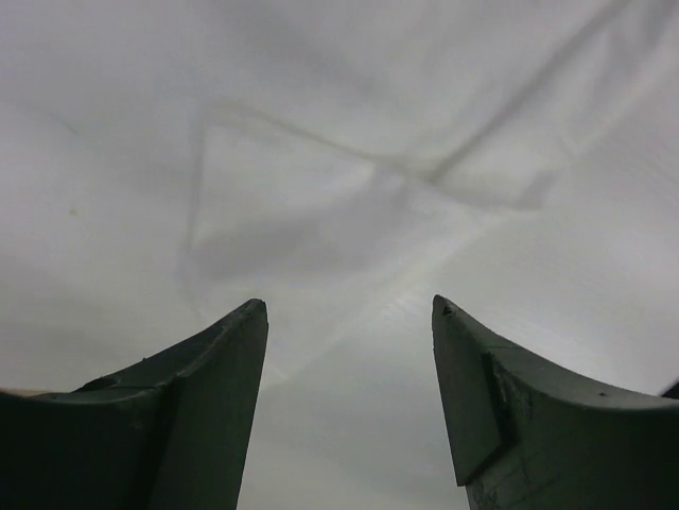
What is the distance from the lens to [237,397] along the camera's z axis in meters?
0.11

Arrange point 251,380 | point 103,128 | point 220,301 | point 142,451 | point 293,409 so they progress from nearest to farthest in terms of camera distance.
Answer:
point 142,451 → point 251,380 → point 103,128 → point 220,301 → point 293,409

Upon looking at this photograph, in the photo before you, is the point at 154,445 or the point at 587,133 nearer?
the point at 154,445

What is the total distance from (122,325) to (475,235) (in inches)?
8.61

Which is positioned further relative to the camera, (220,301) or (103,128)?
(220,301)

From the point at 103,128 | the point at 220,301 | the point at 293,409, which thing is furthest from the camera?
the point at 293,409

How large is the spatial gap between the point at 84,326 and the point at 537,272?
0.28 metres

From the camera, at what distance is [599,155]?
0.21 m

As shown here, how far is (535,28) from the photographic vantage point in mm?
184

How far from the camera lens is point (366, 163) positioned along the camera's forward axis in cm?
21.0

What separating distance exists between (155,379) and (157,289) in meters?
0.18

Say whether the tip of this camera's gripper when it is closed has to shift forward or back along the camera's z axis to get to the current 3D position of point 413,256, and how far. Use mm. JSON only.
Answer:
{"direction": "forward", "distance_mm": 88}

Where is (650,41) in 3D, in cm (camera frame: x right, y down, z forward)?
(14.0, -9.8, 18.8)

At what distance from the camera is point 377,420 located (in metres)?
0.30

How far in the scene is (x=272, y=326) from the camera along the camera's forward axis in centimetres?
25.7

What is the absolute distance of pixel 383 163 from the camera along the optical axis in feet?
0.69

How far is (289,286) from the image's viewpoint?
244 mm

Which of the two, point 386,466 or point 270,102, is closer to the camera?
point 270,102

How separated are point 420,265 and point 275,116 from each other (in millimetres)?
113

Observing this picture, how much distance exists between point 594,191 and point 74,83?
10.48 inches

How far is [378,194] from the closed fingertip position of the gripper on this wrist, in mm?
88

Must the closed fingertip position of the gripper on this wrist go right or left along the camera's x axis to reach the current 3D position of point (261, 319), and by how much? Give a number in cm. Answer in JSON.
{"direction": "left", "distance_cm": 2.9}

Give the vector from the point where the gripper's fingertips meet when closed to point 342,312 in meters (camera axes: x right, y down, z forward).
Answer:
(-0.003, 0.016, 0.105)

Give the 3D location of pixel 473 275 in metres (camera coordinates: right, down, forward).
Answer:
(0.076, 0.012, 0.245)

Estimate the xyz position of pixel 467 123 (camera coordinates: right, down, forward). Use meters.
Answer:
(0.060, -0.065, 0.203)

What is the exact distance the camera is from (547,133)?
0.21 m

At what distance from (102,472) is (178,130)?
17.7 centimetres
